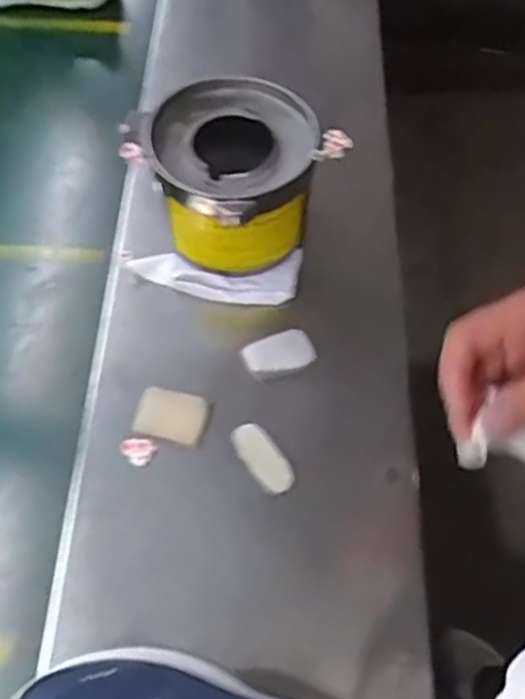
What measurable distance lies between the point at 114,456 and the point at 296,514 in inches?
5.89

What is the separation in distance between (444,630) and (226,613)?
761 mm

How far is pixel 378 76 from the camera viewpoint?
782 mm

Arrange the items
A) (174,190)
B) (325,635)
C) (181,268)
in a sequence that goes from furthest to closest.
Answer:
(181,268)
(174,190)
(325,635)

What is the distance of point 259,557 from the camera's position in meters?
0.502

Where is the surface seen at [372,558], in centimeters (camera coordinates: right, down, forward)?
(8.3, 15.8, 49.8)

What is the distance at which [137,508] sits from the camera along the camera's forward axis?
507mm

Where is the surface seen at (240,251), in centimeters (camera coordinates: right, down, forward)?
(-1.9, -8.5, 56.9)

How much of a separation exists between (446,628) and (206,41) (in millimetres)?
1113

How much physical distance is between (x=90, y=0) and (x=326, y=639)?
0.767 m

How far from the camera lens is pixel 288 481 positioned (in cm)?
52.1

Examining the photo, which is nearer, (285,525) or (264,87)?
(285,525)

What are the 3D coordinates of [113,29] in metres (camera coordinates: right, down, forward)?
(-0.187, -0.404, 0.831)

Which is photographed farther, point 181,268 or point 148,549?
point 181,268

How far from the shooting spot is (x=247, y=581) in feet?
1.617

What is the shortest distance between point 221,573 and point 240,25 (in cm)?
100.9

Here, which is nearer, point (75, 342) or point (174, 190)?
point (174, 190)

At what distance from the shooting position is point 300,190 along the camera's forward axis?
1.759 ft

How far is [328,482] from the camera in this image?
526mm

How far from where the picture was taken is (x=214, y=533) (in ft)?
1.664

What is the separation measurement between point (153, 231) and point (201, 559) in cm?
32.4

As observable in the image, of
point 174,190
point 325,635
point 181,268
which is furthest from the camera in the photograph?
point 181,268

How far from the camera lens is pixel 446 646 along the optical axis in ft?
3.615
